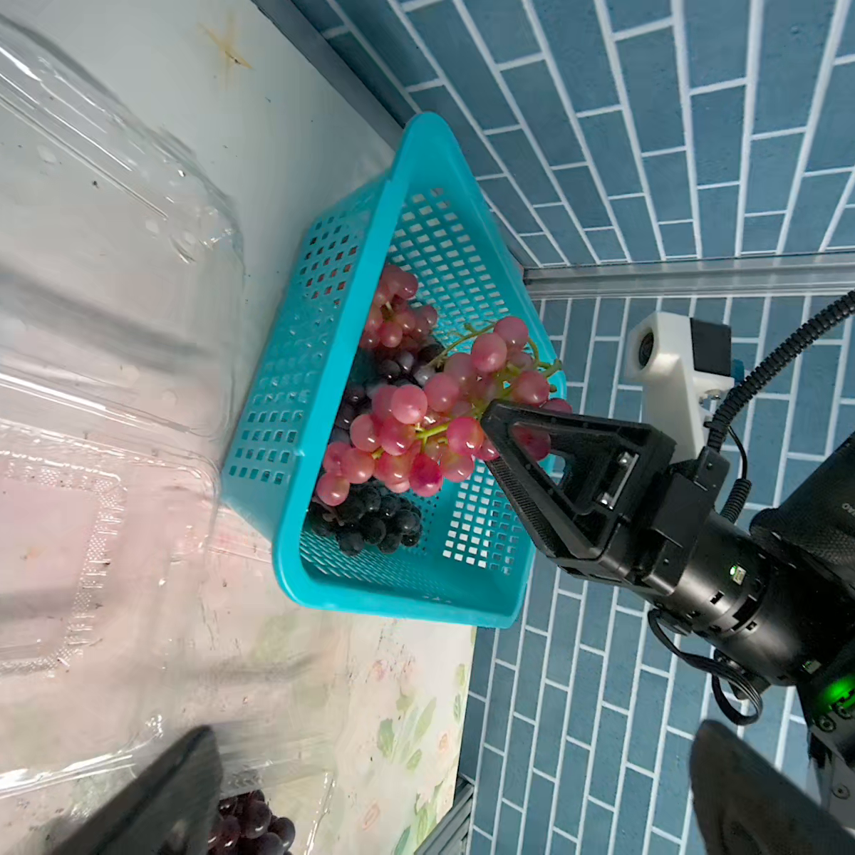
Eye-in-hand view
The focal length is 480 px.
Q: Determine the axial distance between the fingertips and the teal basket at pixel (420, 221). (in mm)
A: About 304 mm along the axis.
Q: Horizontally speaking, is the teal basket right of the tool tip?
A: No
Q: vertical gripper-frame offset to the teal basket, in mm?
A: Just 75 mm up.
